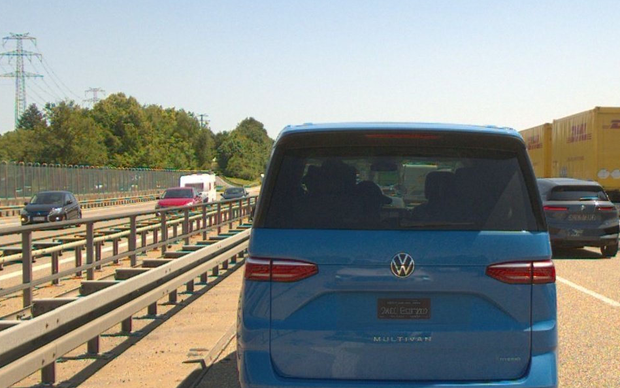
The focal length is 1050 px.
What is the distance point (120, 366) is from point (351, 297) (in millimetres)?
3391

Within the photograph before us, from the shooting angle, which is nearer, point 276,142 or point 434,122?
point 276,142

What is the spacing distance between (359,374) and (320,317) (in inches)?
13.9

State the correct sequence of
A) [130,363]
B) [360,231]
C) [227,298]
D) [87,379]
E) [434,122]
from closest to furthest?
1. [360,231]
2. [434,122]
3. [87,379]
4. [130,363]
5. [227,298]

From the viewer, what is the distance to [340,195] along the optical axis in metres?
5.87

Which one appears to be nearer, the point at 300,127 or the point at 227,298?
the point at 300,127

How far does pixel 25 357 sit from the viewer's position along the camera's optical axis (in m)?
5.89

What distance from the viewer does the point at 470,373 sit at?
5.60m

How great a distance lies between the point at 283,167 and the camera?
5828 mm

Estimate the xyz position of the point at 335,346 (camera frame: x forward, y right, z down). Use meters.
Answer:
(5.60, 0.14, 0.77)

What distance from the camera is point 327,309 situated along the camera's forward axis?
566 cm

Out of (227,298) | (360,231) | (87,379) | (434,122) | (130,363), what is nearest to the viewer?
(360,231)

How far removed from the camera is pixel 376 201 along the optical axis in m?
6.05

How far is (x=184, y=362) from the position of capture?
28.6ft

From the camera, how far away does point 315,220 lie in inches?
229

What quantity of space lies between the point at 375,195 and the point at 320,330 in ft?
2.85

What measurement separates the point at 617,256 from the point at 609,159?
12.9 meters

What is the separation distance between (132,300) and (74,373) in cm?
89

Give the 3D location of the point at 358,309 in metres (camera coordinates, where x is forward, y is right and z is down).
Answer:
(5.65, 0.26, 0.59)

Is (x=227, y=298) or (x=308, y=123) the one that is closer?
(x=308, y=123)

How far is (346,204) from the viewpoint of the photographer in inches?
228

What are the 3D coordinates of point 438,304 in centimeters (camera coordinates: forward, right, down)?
(563, 69, 56)

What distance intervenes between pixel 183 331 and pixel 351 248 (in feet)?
17.2
